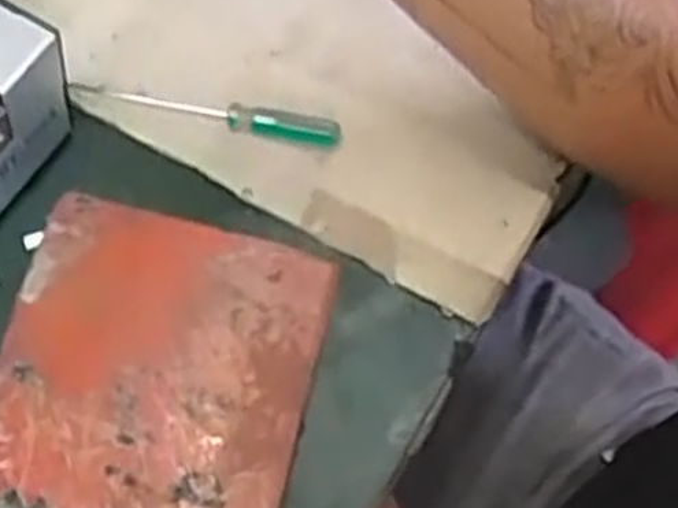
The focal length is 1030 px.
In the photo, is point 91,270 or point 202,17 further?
point 202,17

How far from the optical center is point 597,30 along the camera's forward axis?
47.8 cm

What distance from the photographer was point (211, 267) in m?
0.449

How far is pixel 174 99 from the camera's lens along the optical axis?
0.532 metres

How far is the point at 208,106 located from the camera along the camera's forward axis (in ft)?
1.747

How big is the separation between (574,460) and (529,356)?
0.076m

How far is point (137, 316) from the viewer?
0.436 m

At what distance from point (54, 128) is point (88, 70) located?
0.058 metres

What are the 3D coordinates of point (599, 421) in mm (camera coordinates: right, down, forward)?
(154, 101, 638)

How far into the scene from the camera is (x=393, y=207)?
0.518 m

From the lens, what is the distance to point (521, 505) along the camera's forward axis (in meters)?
0.613

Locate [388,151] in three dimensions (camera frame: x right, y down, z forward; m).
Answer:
(0.024, -0.051, 0.530)

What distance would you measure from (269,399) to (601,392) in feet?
0.960

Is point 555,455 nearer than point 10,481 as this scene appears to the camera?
No

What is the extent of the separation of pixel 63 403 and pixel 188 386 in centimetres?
5.2

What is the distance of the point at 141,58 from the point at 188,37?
28mm

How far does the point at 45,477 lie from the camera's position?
0.398 meters

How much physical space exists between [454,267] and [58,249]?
0.622ft

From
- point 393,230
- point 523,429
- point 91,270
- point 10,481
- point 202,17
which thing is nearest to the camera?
point 10,481

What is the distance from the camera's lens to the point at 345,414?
47.4 cm

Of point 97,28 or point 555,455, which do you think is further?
point 555,455

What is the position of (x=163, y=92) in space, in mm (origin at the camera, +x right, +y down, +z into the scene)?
(-91, -84, 535)

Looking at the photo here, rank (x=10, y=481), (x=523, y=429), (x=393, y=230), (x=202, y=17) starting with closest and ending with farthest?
1. (x=10, y=481)
2. (x=393, y=230)
3. (x=202, y=17)
4. (x=523, y=429)
